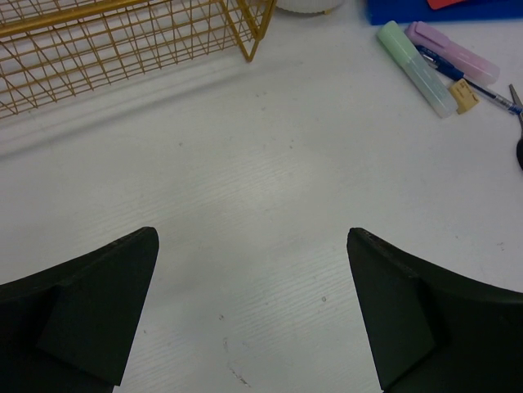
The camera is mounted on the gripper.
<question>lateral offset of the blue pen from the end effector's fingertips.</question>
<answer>19.9cm right</answer>
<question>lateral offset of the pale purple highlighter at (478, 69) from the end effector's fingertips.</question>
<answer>24.7cm right</answer>
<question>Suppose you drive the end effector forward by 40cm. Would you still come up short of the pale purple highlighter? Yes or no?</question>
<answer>no</answer>
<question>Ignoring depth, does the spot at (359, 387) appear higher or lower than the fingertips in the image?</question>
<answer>lower</answer>
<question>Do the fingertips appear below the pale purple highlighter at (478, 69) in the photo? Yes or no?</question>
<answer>yes</answer>
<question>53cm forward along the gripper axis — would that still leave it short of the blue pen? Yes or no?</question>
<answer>no</answer>
